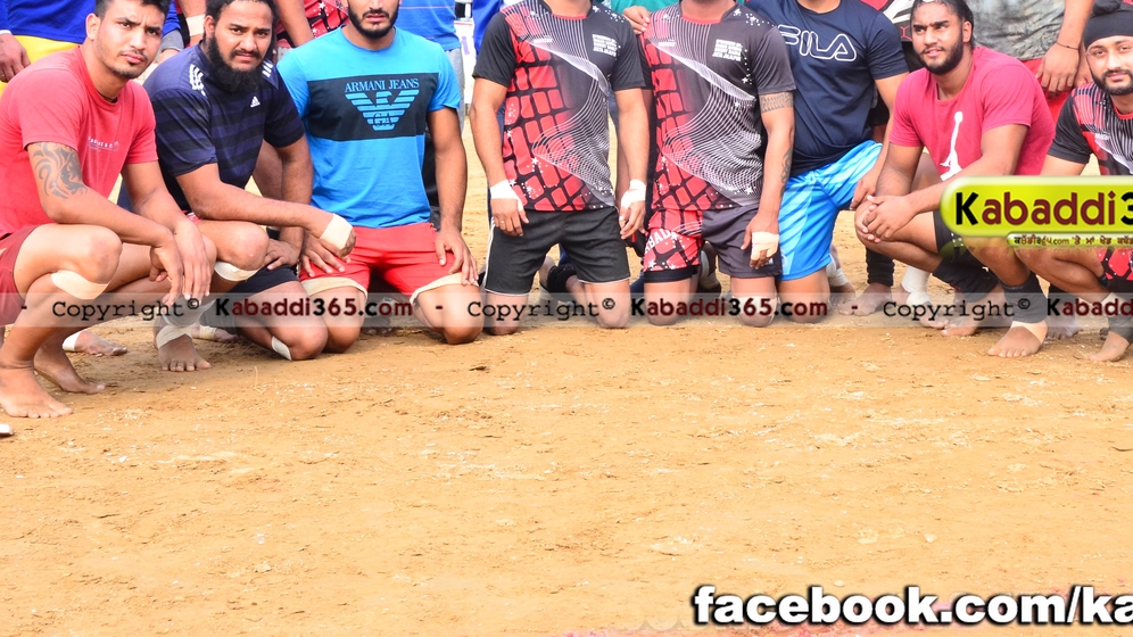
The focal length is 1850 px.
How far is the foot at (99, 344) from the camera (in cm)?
538.0
